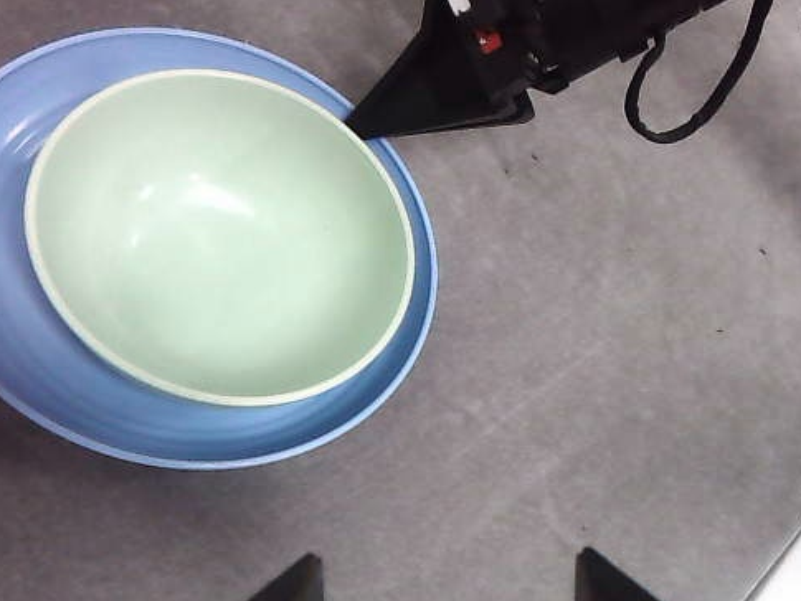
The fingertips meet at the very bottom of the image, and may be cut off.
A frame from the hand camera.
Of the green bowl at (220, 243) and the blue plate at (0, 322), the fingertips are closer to the blue plate.
